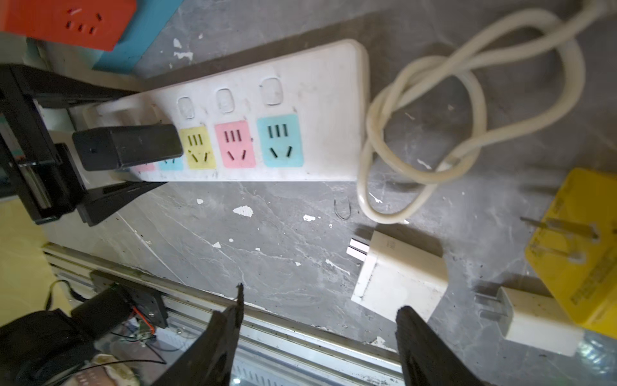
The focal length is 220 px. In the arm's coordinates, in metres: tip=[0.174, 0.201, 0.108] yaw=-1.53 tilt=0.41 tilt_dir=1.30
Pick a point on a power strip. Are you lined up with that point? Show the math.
Power strip: at (327, 83)
Spot straight below the gripper: (361, 218)
Offset right in the image: about -0.021 m
Offset up in the image: about 0.095 m
Image right, in the arm's axes = (cos(yaw), sin(yaw)) = (cos(-1.53), sin(-1.53)) = (0.041, -0.999)
Image up, in the arm's axes = (-sin(yaw), cos(yaw)) = (0.999, 0.041)
Move = offset right * image right + offset up * image up = -0.021 * (0.041, -0.999) + 0.095 * (0.999, 0.041) = (0.094, 0.025) m
Goal = tip + move = (0.174, 0.201) + (0.094, 0.025) = (0.268, 0.226) m
Distance to move = sqrt(0.094^2 + 0.025^2) = 0.097 m
Lined up (within 0.02 m)? 0.097 >= 0.02, so no
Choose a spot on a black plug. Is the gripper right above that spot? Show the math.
Black plug: at (126, 146)
Spot straight below the gripper: (361, 218)
Offset right in the image: about -0.158 m
Offset up in the image: about 0.056 m
Image right, in the arm's axes = (cos(yaw), sin(yaw)) = (cos(-1.53), sin(-1.53)) = (0.041, -0.999)
Image up, in the arm's axes = (-sin(yaw), cos(yaw)) = (0.999, 0.041)
Move = offset right * image right + offset up * image up = -0.158 * (0.041, -0.999) + 0.056 * (0.999, 0.041) = (0.049, 0.160) m
Goal = tip + move = (0.174, 0.201) + (0.049, 0.160) = (0.223, 0.361) m
Distance to move = sqrt(0.049^2 + 0.160^2) = 0.167 m
Lined up (within 0.02 m)? 0.167 >= 0.02, so no
